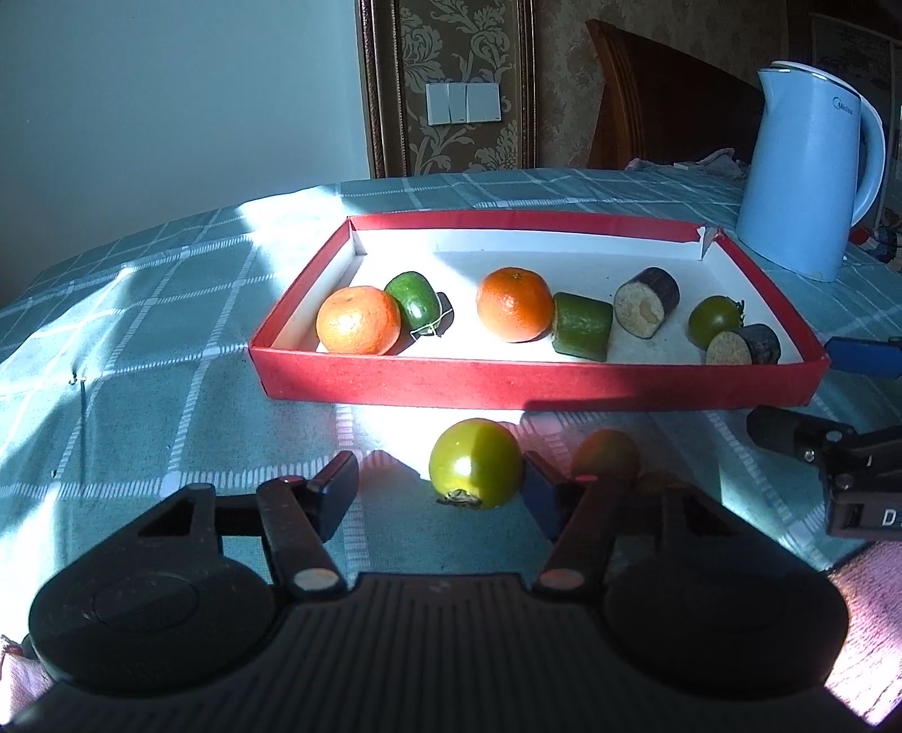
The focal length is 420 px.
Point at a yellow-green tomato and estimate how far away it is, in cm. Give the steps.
Pixel: (477, 462)
Opposite edges: (469, 506), (484, 418)
Size in the image = sqrt((484 - 469)**2 + (506 - 418)**2) = 89 px
Actual size ~ 3.2 cm
Depth = focal length * actual size / size in the image = 420 * 3.2 / 89 = 15.1 cm
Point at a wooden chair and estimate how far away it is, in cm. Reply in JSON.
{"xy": [649, 95], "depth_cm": 89.2}
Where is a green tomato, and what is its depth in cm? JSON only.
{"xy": [711, 319], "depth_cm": 20.9}
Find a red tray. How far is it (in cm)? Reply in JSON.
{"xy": [394, 376], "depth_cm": 18.6}
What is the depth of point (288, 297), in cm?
23.3
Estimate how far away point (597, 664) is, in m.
0.040
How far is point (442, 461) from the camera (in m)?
0.143
